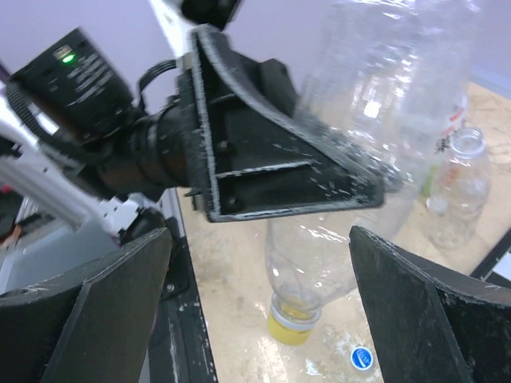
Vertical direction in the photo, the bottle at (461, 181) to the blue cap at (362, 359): down.
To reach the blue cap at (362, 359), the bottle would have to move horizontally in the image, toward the left.
